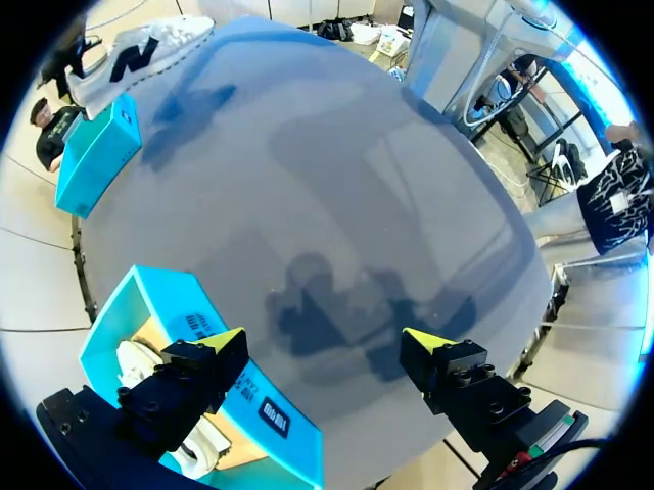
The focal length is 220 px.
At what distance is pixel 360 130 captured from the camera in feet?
1.239

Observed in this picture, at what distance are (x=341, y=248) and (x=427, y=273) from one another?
153mm

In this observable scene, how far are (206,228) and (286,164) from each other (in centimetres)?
18.0

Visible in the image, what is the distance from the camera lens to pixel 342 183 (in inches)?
14.05

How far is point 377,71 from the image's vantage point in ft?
1.366

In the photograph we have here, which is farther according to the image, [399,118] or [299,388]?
[399,118]

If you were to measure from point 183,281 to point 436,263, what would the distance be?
0.418m

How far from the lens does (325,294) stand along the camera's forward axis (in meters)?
0.326

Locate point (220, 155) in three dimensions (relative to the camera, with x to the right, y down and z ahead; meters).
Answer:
(-0.207, -0.186, 0.361)

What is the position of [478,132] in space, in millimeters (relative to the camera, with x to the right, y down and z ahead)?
(990, -760, 977)

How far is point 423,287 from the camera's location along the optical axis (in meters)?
0.332

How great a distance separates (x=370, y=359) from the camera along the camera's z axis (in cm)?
31.1

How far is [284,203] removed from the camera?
1.141 feet

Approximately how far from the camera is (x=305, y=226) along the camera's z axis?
0.342 meters

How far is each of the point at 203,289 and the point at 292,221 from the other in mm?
191

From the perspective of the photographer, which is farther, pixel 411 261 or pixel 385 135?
pixel 385 135

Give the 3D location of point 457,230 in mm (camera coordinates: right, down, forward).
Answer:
(247, -37, 350)

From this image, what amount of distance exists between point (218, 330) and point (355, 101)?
0.514 meters

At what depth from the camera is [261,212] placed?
34.4cm

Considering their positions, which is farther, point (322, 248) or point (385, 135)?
point (385, 135)

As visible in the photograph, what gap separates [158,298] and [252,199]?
22.1 cm
